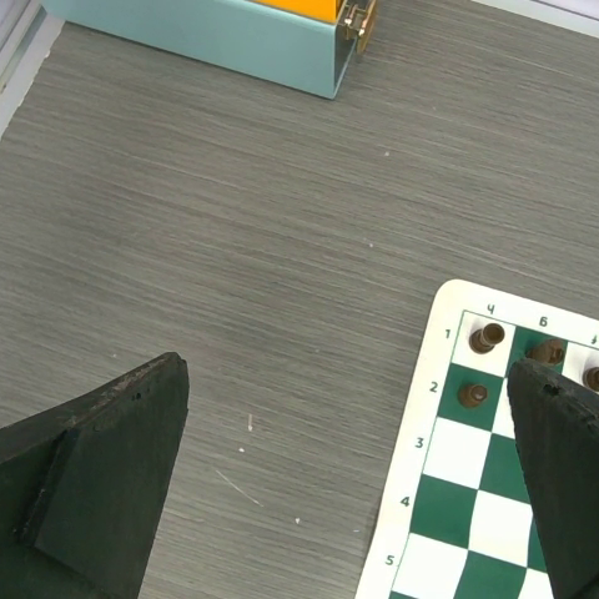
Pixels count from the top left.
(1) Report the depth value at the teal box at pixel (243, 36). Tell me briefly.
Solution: Around 35.9 centimetres.
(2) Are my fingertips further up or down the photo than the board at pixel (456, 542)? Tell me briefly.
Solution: The fingertips are further up in the photo.
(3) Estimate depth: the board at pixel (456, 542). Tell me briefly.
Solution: Its depth is about 33.0 centimetres.
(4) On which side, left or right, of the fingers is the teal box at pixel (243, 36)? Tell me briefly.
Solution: My answer: left.
